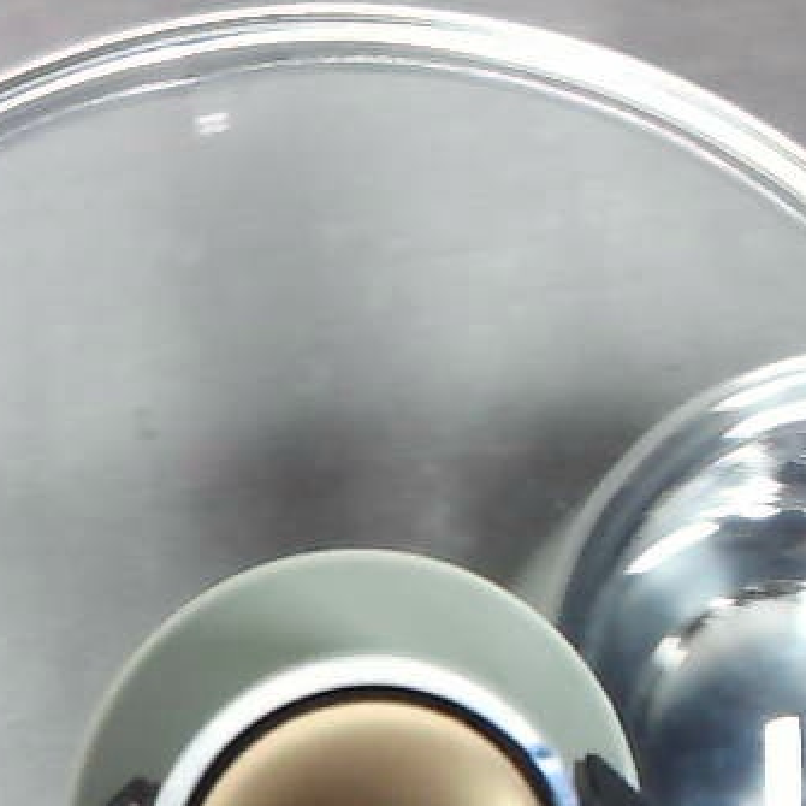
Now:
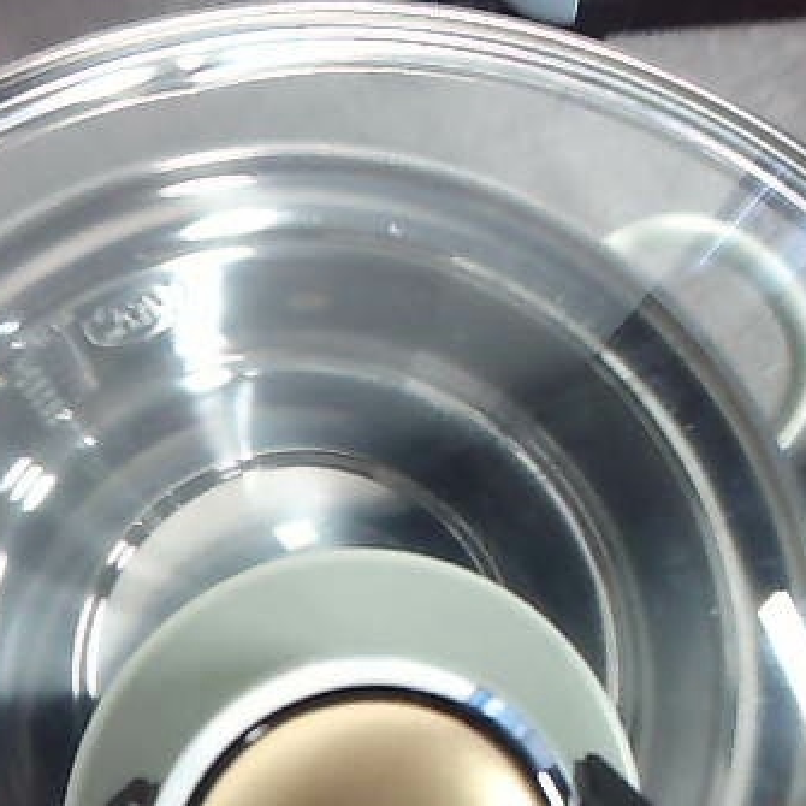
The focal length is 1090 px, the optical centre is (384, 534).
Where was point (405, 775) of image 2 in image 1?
moved
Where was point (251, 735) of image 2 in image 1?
moved
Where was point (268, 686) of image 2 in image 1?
moved
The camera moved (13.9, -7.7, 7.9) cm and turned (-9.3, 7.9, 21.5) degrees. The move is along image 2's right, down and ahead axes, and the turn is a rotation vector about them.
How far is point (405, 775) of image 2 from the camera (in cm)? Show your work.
In image 1: it moved, so can't triangulate
Estimated depth ≈ 10.9 cm
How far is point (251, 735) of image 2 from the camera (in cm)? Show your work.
In image 1: it moved, so can't triangulate
Estimated depth ≈ 10.9 cm
